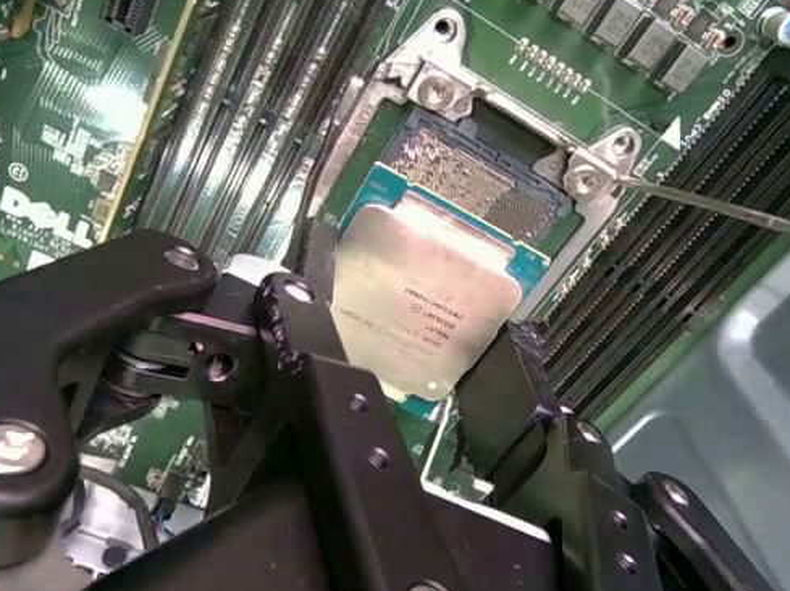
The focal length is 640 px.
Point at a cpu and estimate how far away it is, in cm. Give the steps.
Pixel: (425, 301)
Opposite edges: (337, 250), (492, 339)
Span in pixels = sqrt((492 - 337)^2 + (339 - 250)^2) = 179 px
Real span: about 4.2 cm
Depth = focal length * real span / span in pixels = 640 * 4.2 / 179 = 15.0 cm
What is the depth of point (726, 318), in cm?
19.6
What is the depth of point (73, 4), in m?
0.152
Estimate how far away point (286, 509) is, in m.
0.073
